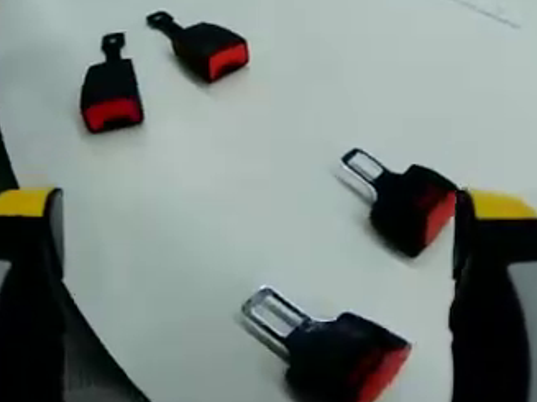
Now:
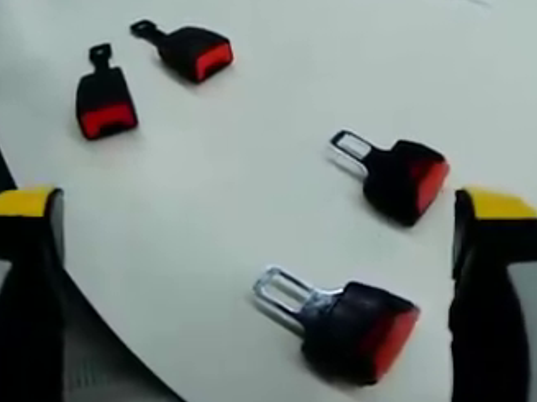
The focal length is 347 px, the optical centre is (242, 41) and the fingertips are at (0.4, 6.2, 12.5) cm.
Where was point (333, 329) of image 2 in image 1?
[321, 358]
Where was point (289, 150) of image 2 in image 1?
[297, 162]
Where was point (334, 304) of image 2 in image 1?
[324, 332]
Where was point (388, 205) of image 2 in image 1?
[394, 233]
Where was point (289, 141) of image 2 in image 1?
[298, 153]
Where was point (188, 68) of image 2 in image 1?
[201, 65]
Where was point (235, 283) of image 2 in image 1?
[227, 300]
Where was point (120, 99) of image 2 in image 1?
[128, 93]
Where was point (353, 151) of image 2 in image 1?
[364, 172]
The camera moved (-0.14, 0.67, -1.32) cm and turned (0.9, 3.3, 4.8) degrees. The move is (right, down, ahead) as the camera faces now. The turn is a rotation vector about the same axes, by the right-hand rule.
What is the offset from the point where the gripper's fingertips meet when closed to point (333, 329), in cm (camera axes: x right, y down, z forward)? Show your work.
Same point in image 1: (321, 358)
Lens distortion: too large to triangulate
Depth: about 11.7 cm
Right of the camera: about 4.3 cm
Down from the camera: about 13.7 cm
From the fingertips = (right, down, depth) - fingertips = (4.3, 13.7, 11.7) - (0.4, 6.2, 12.5) = (3.9, 7.5, -0.8) cm
Would the fingertips close on that exact spot? no
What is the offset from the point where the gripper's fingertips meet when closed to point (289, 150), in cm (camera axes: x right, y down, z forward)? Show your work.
Same point in image 1: (297, 162)
Lens distortion: too large to triangulate
Depth: about 25.1 cm
Right of the camera: about 3.6 cm
Down from the camera: about 8.2 cm
From the fingertips = (right, down, depth) - fingertips = (3.6, 8.2, 25.1) - (0.4, 6.2, 12.5) = (3.2, 2.0, 12.6) cm
Would the fingertips close on that exact spot? no
